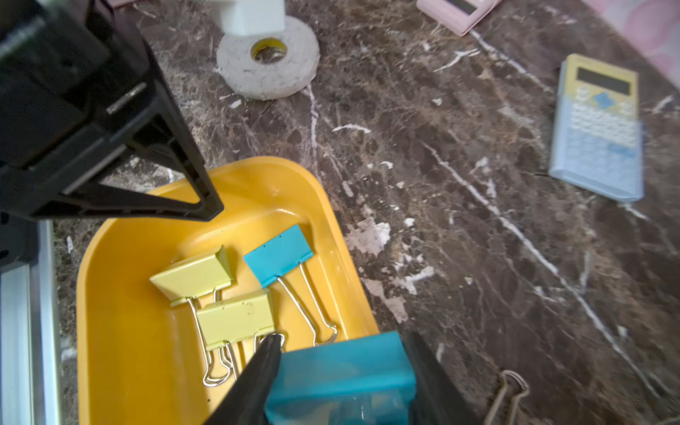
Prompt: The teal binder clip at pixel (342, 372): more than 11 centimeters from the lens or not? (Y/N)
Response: N

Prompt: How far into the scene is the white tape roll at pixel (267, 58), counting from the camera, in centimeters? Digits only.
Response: 29.4

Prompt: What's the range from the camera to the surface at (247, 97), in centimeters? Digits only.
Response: 27.4

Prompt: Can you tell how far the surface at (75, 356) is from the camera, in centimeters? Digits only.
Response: 19.2

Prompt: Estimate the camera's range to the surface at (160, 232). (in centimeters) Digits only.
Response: 19.6

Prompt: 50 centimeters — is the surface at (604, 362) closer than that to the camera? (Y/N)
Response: Y

